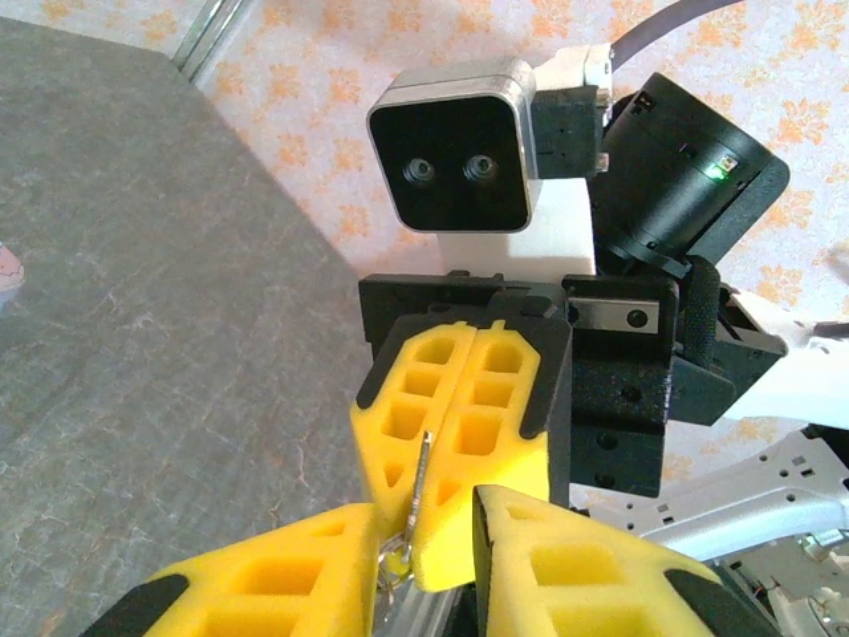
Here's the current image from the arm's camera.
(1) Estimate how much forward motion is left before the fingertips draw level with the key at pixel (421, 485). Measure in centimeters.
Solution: about 1.4cm
